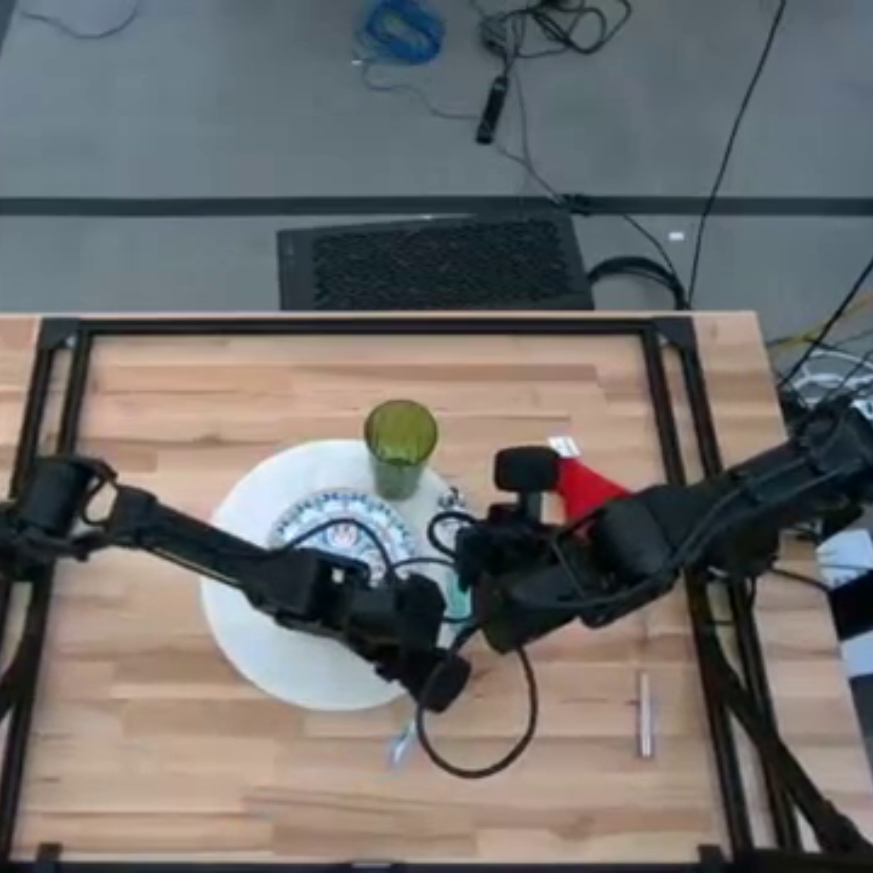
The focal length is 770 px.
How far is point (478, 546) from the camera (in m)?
0.684
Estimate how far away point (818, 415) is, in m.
0.665
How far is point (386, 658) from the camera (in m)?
0.828
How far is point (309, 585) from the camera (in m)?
0.750
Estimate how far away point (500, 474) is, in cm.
72.2
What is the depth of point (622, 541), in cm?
57.5
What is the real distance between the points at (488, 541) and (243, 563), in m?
0.229
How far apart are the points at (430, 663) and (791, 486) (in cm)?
39.3
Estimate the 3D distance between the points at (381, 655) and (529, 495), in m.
0.244
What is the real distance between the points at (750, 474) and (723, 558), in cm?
35.1
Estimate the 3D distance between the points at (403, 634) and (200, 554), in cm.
20.5
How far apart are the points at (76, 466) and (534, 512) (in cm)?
43.2
